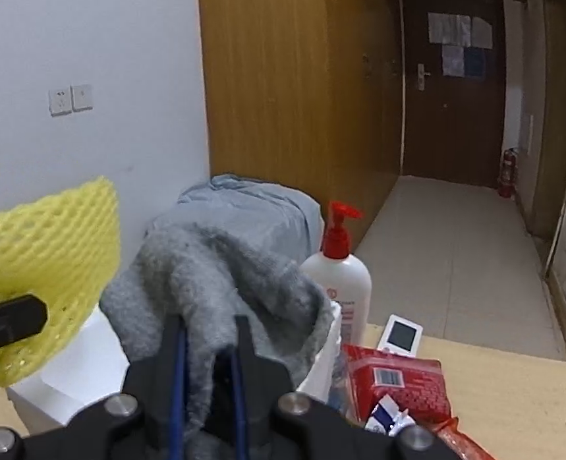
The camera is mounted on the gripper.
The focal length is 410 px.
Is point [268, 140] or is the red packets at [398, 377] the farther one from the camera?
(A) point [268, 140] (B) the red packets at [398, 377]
(A) point [268, 140]
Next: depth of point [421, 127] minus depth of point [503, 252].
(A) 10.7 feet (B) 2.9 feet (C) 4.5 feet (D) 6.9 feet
(C) 4.5 feet
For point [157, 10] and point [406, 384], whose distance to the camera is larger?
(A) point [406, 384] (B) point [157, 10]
(B) point [157, 10]
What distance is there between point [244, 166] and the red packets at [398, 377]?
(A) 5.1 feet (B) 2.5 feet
(A) 5.1 feet
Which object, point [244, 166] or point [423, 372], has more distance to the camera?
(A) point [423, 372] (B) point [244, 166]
(B) point [244, 166]
